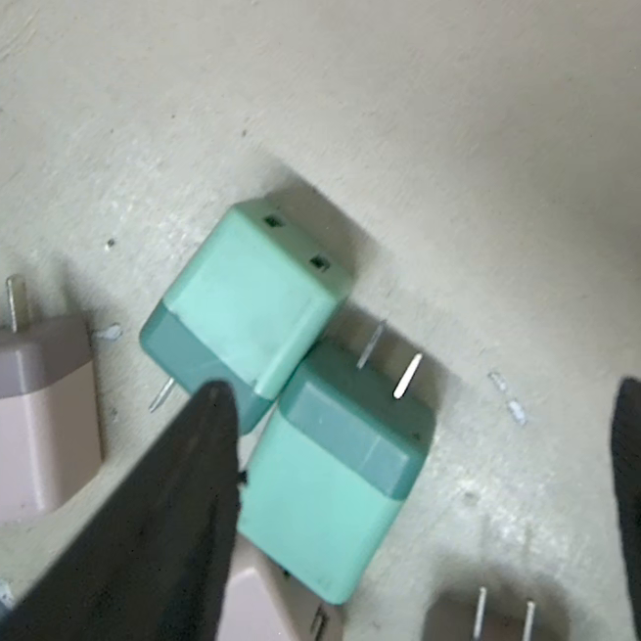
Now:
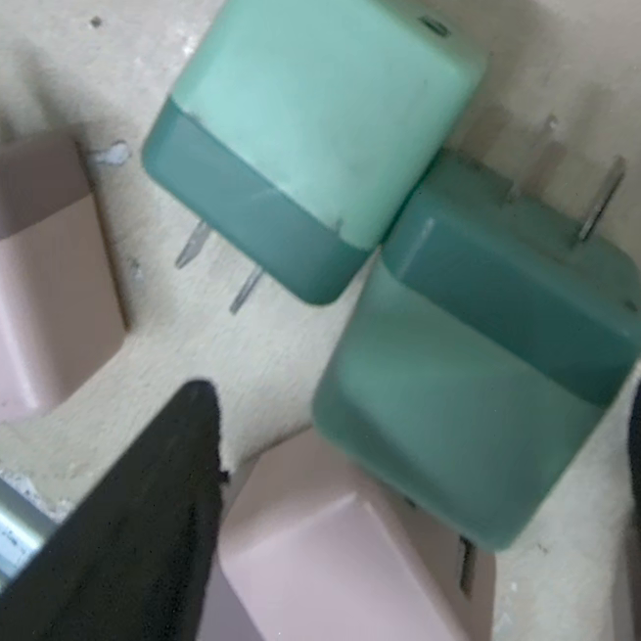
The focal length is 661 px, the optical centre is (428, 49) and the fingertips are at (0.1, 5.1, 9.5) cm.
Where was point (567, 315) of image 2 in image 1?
[385, 445]
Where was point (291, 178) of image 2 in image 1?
[229, 354]
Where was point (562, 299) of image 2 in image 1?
[383, 436]
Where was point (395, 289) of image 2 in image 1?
[285, 426]
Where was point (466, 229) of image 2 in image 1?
[328, 391]
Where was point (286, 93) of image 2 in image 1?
[230, 303]
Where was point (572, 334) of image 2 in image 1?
[386, 457]
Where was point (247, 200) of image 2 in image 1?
[201, 367]
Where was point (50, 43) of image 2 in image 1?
[77, 255]
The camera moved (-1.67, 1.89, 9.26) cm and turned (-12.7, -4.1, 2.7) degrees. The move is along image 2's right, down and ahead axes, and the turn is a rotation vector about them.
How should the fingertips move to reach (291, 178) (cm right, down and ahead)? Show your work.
Match in image 1: (229, 354)
Lens distortion: small, but non-square pixels can throw off triangulation
Depth by eye ≈ 10.4 cm
Right of the camera = (x − centre x) × depth ÷ focal length = (291 − 428) × 10.4 ÷ 661 = -2.2 cm
Down from the camera = (y − centre y) × depth ÷ focal length = (178 − 49) × 10.4 ÷ 661 = 2.0 cm
From the fingertips = (right, down, depth) − fingertips = (-2.2, 2.0, 10.4) − (0.1, 5.1, 9.5) = (-2.3, -3.1, 0.9) cm
Is that point where the fingertips would close? no
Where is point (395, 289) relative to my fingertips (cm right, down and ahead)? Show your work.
Match in image 1: (285, 426)
Lens distortion: small, but non-square pixels can throw off triangulation
Depth by eye ≈ 10.3 cm
Right of the camera ≈ -0.5 cm
Down from the camera ≈ 3.5 cm
From the fingertips = (right, down, depth) − fingertips = (-0.5, 3.5, 10.3) − (0.1, 5.1, 9.5) = (-0.6, -1.6, 0.8) cm
Is that point where the fingertips would close? maybe
